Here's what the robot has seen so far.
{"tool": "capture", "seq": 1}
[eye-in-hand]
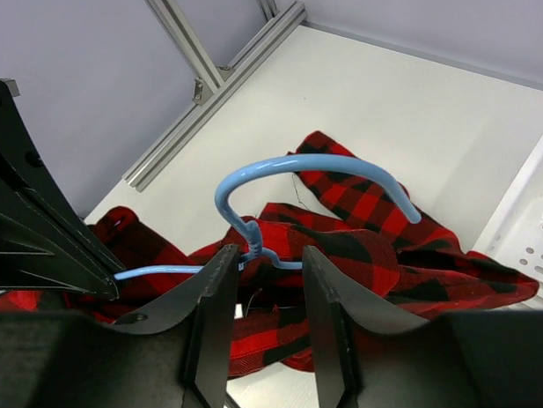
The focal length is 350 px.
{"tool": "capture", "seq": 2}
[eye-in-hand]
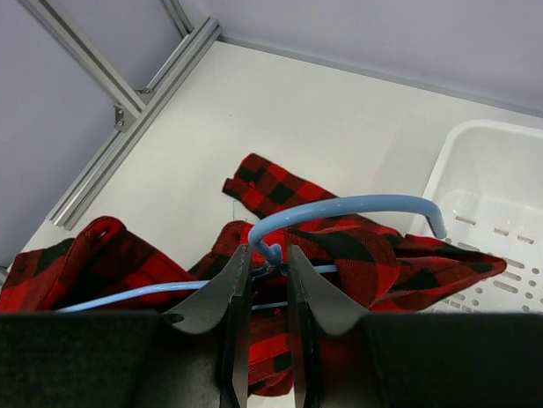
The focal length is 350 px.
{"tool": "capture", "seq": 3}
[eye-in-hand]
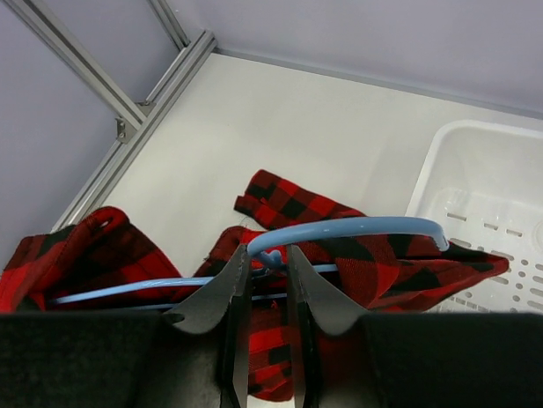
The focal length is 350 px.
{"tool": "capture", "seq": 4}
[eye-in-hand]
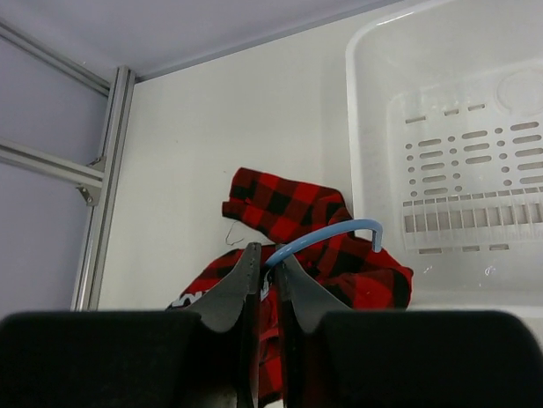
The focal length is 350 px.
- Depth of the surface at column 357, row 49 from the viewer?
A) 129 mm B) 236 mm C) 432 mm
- C) 432 mm
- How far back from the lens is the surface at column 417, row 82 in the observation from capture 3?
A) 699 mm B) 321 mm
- A) 699 mm
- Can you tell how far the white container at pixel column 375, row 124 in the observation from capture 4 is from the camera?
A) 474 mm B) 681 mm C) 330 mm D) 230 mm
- A) 474 mm
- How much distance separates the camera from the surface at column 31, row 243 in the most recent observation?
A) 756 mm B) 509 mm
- A) 756 mm
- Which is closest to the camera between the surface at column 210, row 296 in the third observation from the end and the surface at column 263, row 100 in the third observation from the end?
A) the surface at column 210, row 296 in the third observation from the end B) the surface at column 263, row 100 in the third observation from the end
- A) the surface at column 210, row 296 in the third observation from the end
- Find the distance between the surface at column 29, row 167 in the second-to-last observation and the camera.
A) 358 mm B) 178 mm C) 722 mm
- C) 722 mm
